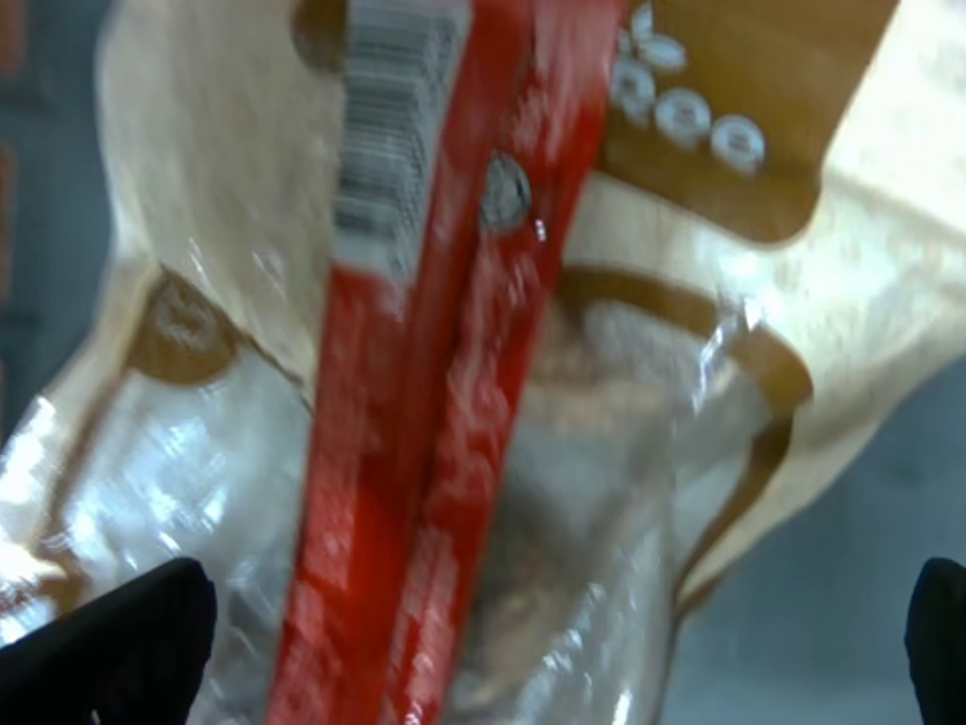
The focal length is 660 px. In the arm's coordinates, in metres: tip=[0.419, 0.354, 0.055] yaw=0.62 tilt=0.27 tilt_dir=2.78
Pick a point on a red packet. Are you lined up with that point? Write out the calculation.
Red packet: pixel (437, 51)
Spot straight below the gripper: (548, 575)
Error right in the picture ≈ -0.010 m
Error up in the picture ≈ 0.071 m
Picture right, in the arm's axes = (cos(yaw), sin(yaw)) = (cos(0.62), sin(0.62)) = (0.814, 0.581)
Picture up, in the arm's axes = (-sin(yaw), cos(yaw)) = (-0.581, 0.814)
Move = error right × picture right + error up × picture up = -0.010 × (0.814, 0.581) + 0.071 × (-0.581, 0.814) = (-0.049, 0.052) m
Goal = tip + move = (0.419, 0.354) + (-0.049, 0.052) = (0.370, 0.406) m
Length of the move = √((-0.049)² + 0.052²) = 0.071 m
Lined up (within 0.02 m)? 0.071 ≥ 0.02, so no
